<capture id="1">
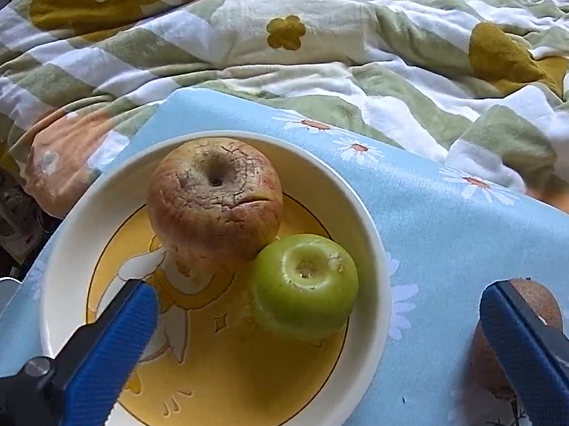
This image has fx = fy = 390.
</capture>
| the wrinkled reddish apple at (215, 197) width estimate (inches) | 2.6 |
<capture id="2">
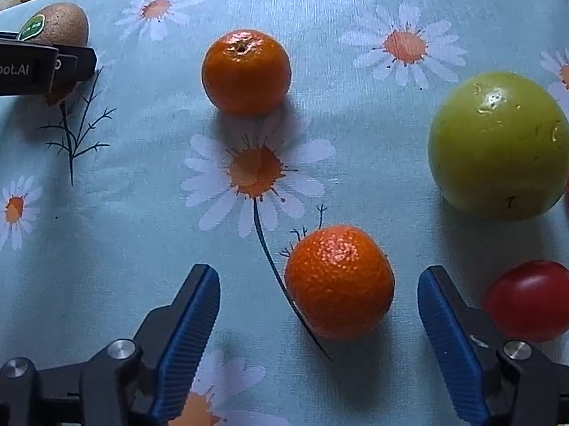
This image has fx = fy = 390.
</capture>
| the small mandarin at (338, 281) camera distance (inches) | 3.9 |
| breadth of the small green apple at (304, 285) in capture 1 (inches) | 1.9 |
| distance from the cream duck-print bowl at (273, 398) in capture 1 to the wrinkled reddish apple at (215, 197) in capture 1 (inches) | 4.1 |
